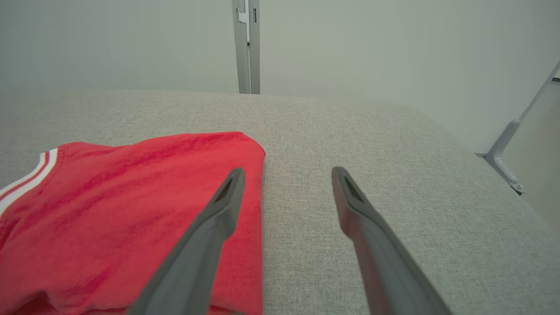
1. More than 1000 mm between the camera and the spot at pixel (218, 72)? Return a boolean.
False
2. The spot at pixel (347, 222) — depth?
85 mm or so.
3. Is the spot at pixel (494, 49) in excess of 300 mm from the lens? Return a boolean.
True
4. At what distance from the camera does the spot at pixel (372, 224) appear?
The spot at pixel (372, 224) sits about 75 mm away.
